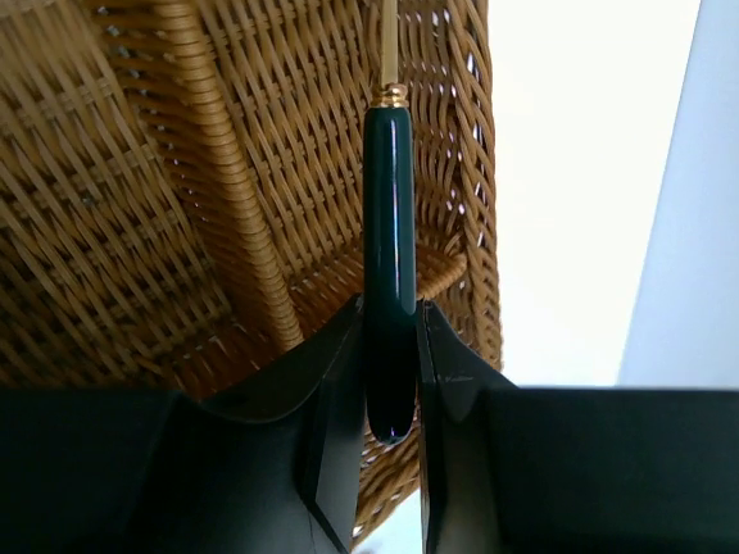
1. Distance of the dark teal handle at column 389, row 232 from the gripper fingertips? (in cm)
3.7 cm away.
